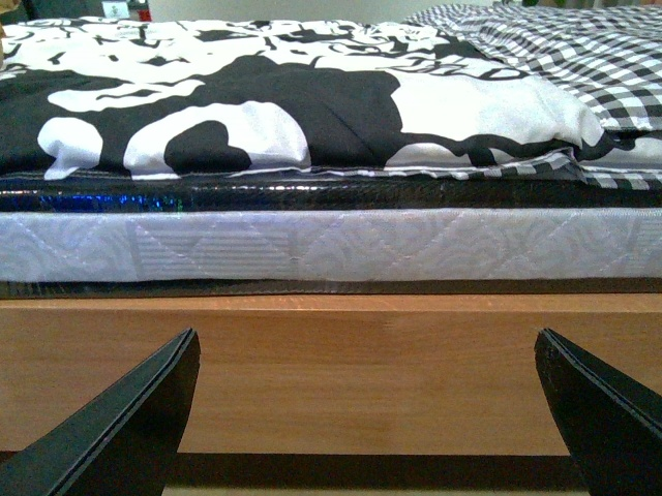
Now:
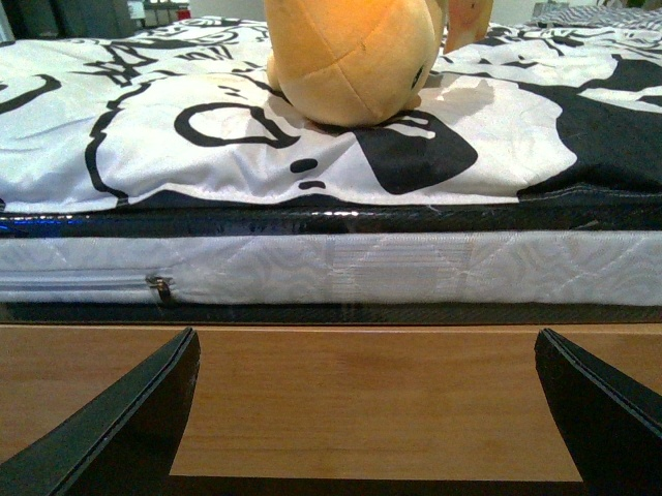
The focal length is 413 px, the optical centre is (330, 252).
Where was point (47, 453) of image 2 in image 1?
on the gripper
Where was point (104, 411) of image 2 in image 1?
on the gripper
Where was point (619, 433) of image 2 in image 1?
on the gripper
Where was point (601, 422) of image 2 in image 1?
on the gripper
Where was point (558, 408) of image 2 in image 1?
on the gripper
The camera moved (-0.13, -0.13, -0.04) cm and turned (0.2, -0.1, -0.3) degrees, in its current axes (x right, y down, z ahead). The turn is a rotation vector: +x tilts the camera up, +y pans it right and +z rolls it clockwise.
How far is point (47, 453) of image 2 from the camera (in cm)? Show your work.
In image 1: it moves with the camera, so can't triangulate
Depth ≈ 6.1 cm
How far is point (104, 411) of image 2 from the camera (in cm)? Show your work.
In image 1: it moves with the camera, so can't triangulate
Depth ≈ 7.0 cm
